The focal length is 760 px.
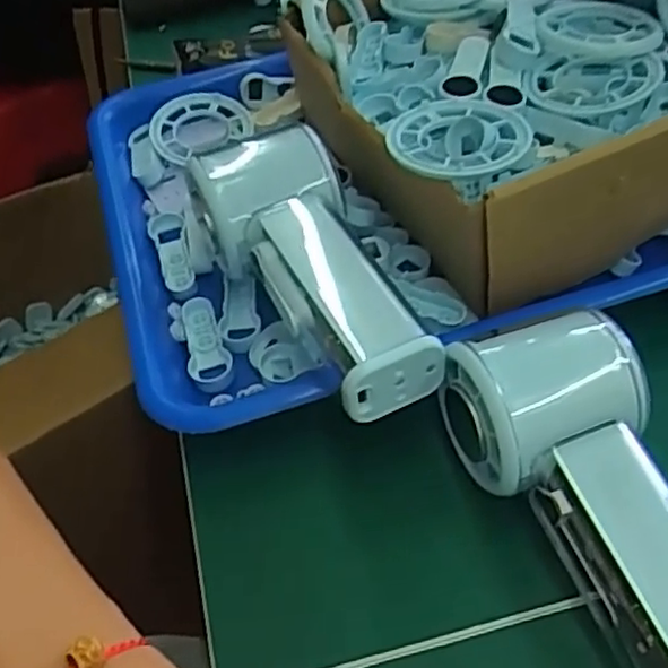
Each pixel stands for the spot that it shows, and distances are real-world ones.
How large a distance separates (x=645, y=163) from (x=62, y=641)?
255 millimetres

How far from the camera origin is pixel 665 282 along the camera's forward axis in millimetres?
316

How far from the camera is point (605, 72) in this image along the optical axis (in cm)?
33.2

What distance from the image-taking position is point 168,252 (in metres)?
0.381

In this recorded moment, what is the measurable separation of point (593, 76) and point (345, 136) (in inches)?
4.53

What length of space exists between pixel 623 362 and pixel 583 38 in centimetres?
16.0

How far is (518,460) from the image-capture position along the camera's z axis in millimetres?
258

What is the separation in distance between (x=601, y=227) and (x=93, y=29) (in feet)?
2.016

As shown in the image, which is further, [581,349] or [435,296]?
[435,296]

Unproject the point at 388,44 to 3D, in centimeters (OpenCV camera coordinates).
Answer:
(2.7, -14.3, 37.8)

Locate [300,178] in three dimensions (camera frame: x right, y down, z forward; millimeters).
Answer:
(-15, -67, 329)

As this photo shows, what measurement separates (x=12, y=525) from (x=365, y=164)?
229 millimetres

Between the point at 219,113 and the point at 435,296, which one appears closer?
the point at 435,296

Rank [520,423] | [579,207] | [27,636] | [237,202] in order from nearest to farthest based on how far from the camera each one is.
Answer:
[27,636], [520,423], [579,207], [237,202]

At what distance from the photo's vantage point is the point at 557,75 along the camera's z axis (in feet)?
1.113

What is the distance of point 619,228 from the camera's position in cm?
31.1

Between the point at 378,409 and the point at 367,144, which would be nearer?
the point at 378,409

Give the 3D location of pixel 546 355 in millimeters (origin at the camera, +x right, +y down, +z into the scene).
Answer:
(76, 8, 271)

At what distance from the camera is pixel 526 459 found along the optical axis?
258 millimetres

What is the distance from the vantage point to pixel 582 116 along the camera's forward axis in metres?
0.314

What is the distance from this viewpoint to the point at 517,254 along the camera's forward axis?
302 mm

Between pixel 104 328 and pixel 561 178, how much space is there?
0.520 metres

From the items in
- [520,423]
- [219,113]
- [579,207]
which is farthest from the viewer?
[219,113]
